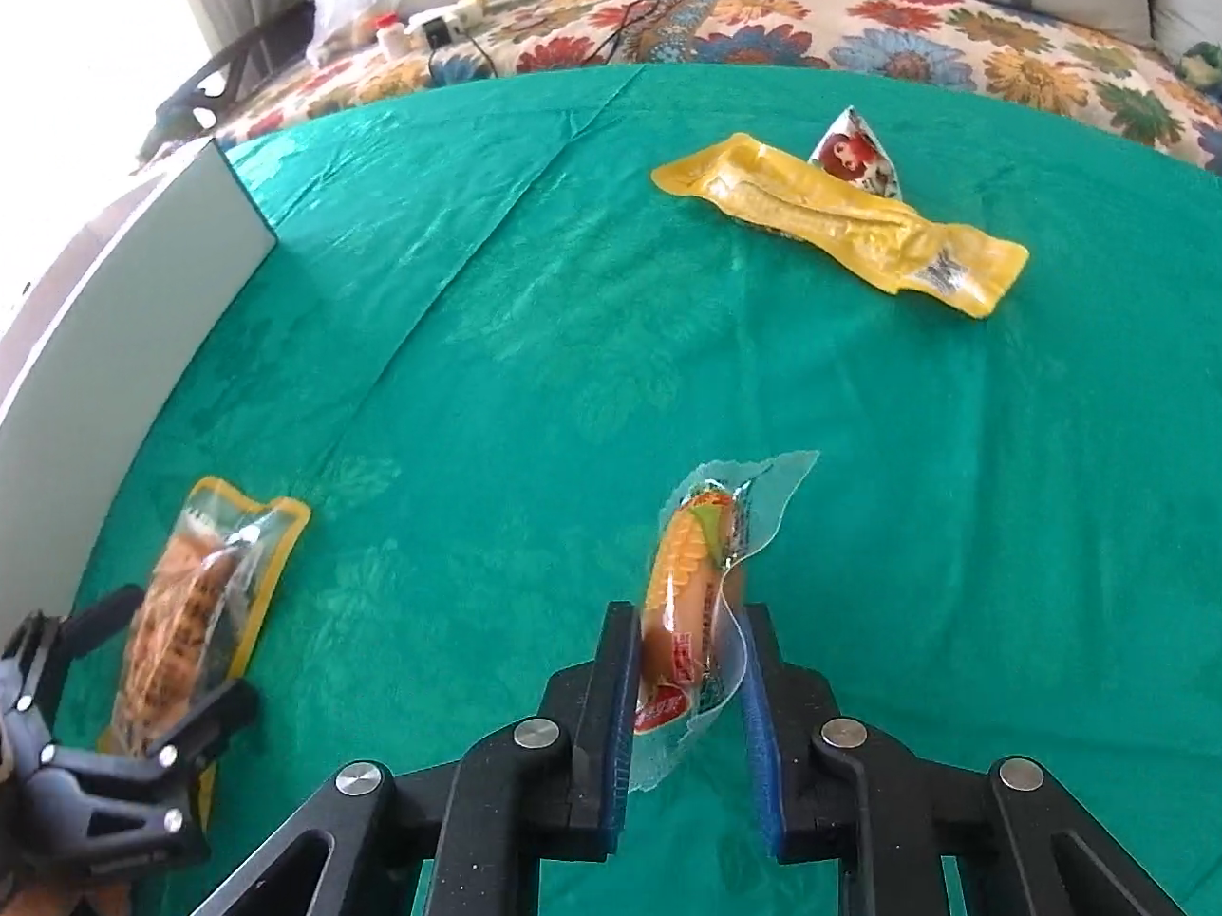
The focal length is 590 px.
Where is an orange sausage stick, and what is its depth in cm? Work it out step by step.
Location: (695, 554)
Endpoints: (649, 580), (719, 594)
Apparent span = sqrt((719 - 649)**2 + (594 - 580)**2) = 71 px
True span ~ 1.6 cm
Distance = focal length * true span / apparent span = 590 * 1.6 / 71 = 13.3 cm
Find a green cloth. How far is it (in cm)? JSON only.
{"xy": [1122, 529], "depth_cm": 15.4}
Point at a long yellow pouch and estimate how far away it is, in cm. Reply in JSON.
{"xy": [879, 237], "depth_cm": 21.1}
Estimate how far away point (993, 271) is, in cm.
19.7
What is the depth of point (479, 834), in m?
0.057
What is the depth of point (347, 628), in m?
0.175
